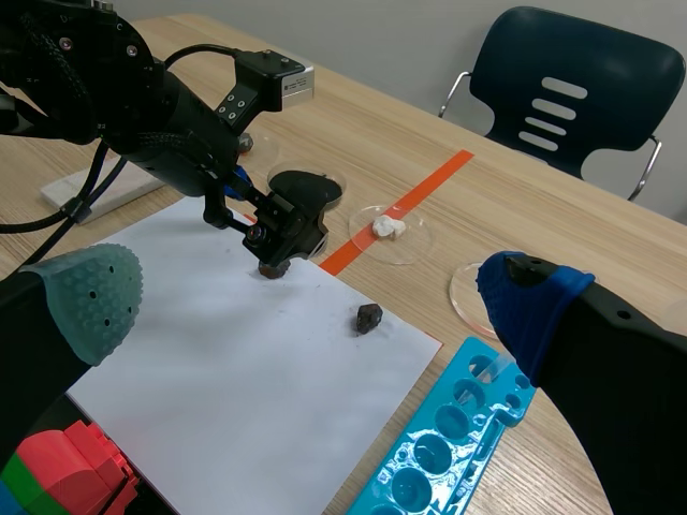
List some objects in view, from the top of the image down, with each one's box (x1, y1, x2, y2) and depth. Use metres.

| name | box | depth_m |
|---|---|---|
| dark blue chair | [439, 6, 686, 201] | 1.078 |
| clear petri dish | [237, 127, 280, 177] | 0.527 |
| dark rock | [238, 133, 254, 154] | 0.513 |
| orange tape strip | [321, 150, 473, 276] | 0.420 |
| white power strip | [41, 158, 163, 223] | 0.429 |
| clear petri dish | [267, 161, 347, 210] | 0.496 |
| white paper sheet | [70, 198, 439, 515] | 0.305 |
| clear petri dish | [349, 206, 434, 265] | 0.451 |
| white crumpled piece | [372, 215, 407, 240] | 0.440 |
| dark rock | [259, 261, 291, 280] | 0.381 |
| clear petri dish | [449, 263, 497, 339] | 0.400 |
| dark rock | [356, 304, 383, 335] | 0.345 |
| red plastic block | [64, 421, 125, 491] | 0.231 |
| red plastic block | [16, 430, 112, 515] | 0.212 |

